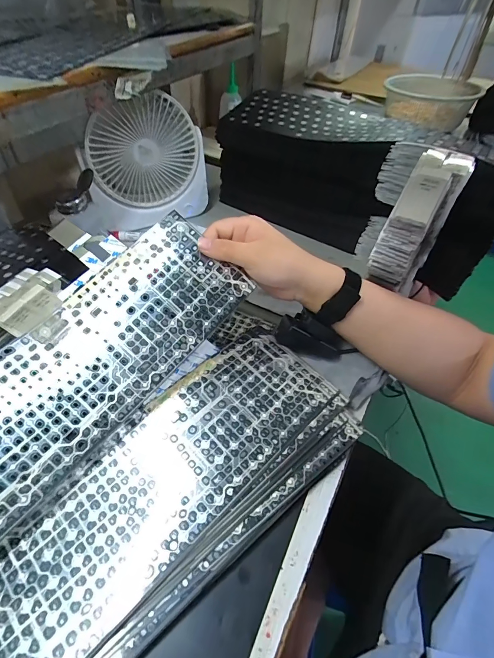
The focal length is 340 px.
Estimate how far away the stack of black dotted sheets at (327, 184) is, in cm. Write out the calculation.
Edges: (217, 124), (400, 193)
Actual span ≈ 32.3 cm
Apparent span = √((400 - 217)² + (193 - 124)²) = 196 px
Distance = focal length × actual span / apparent span = 340 × 32.3 / 196 = 56.0 cm
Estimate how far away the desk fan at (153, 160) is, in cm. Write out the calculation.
Edges: (145, 92), (145, 228)
Actual span ≈ 21.1 cm
Apparent span = 228 - 92 = 136 px
Distance = focal length × actual span / apparent span = 340 × 21.1 / 136 = 52.8 cm
